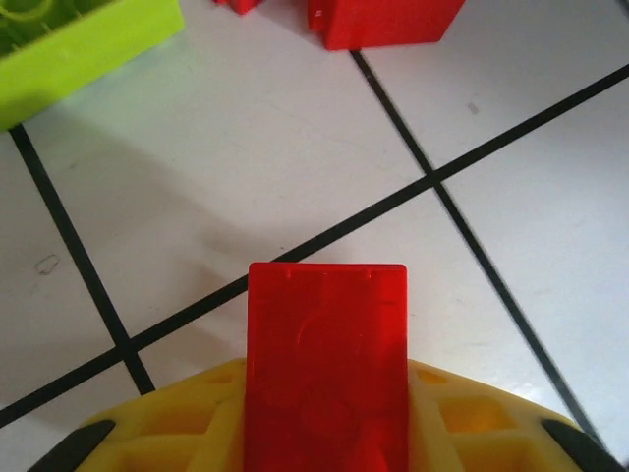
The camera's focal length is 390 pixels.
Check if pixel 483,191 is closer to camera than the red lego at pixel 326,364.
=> No.
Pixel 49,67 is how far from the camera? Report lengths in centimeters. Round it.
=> The depth is 10 centimeters.
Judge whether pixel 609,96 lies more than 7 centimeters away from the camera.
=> Yes.
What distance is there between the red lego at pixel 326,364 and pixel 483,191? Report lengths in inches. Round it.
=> About 4 inches.
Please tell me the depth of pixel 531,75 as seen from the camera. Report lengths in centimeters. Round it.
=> Depth: 13 centimeters.
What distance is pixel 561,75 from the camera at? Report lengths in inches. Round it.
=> It's about 5 inches away.
